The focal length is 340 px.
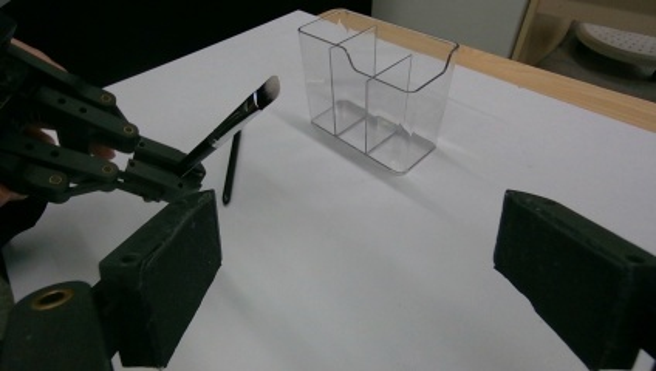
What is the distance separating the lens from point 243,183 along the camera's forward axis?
1.022ft

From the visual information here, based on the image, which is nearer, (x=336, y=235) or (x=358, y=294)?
(x=358, y=294)

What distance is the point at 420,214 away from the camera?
273 millimetres

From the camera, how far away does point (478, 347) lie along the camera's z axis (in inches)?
7.93

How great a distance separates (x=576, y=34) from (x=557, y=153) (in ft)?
6.36

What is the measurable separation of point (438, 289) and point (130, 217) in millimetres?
258

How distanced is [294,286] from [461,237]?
0.13m

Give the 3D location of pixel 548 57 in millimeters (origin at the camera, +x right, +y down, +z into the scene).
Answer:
(1078, -621, 1626)

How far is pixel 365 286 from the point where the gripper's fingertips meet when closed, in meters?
0.14

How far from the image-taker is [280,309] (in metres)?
0.23

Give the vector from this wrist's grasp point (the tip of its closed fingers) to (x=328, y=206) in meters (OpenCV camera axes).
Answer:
(-0.008, 0.011, 0.173)

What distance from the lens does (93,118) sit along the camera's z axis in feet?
0.59

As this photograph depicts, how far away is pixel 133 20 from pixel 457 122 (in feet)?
3.52

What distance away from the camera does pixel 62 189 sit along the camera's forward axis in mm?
160

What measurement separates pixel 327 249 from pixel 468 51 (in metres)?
0.41

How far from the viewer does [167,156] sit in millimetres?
194

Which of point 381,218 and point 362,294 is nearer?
point 362,294

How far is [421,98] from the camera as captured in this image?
0.828ft

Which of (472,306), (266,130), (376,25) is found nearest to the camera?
(472,306)

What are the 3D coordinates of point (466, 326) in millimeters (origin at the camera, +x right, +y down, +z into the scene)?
(87, 89, 210)

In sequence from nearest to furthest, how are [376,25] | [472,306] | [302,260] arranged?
[472,306]
[302,260]
[376,25]

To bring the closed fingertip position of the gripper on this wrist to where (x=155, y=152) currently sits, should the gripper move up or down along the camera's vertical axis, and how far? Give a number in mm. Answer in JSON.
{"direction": "up", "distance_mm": 26}

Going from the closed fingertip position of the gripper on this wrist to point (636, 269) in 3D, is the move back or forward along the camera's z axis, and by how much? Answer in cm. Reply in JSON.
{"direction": "back", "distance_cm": 5.5}

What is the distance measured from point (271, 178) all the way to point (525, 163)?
232mm

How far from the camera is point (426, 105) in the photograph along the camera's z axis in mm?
265

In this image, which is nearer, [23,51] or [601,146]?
[23,51]

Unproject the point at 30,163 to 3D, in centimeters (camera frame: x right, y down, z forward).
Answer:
(-14.0, -1.0, 15.7)
